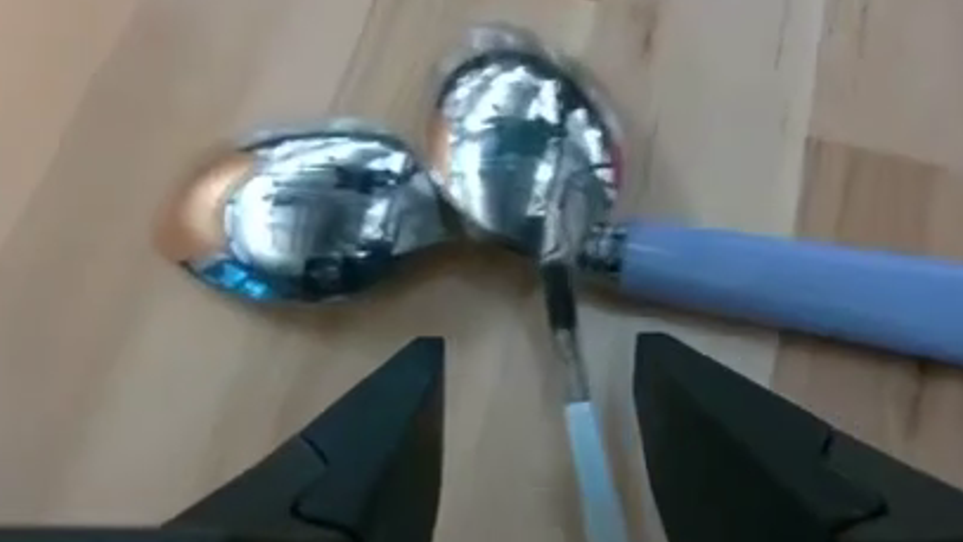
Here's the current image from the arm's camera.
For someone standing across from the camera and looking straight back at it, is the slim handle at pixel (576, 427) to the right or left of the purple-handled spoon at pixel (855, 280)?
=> right
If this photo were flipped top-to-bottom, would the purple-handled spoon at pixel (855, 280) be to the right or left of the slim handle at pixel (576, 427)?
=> right
